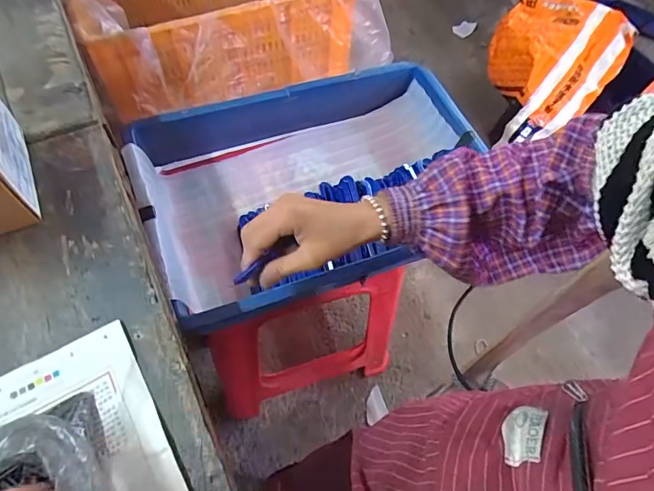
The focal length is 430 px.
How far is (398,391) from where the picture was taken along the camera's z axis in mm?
923

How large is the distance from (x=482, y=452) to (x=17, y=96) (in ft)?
1.767

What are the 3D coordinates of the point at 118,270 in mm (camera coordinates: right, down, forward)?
(-169, 21, 352)

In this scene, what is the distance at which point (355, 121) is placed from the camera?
2.157 ft

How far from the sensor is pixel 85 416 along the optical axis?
0.295 m

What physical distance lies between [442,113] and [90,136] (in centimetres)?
44.1

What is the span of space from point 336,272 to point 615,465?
0.919 feet

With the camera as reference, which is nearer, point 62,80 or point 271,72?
point 62,80

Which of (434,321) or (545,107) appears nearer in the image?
(434,321)

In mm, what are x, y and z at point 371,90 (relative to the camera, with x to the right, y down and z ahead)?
(65, -223, 623)

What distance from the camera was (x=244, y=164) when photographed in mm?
584

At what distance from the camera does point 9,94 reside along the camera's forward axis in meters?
0.423

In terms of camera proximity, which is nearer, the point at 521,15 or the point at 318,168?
the point at 318,168

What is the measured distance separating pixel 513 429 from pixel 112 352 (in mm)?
333

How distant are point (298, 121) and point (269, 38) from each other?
226mm

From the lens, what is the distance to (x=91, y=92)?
0.443m

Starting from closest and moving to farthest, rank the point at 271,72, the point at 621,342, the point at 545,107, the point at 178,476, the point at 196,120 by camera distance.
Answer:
the point at 178,476 < the point at 196,120 < the point at 271,72 < the point at 621,342 < the point at 545,107

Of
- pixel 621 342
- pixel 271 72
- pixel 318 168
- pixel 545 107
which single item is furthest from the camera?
pixel 545 107

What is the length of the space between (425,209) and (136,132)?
14.18 inches

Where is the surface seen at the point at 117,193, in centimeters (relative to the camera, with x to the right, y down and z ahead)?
(-18.6, -4.6, 38.5)

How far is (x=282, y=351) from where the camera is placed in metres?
0.962

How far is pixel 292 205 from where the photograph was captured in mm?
373

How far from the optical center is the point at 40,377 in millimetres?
308
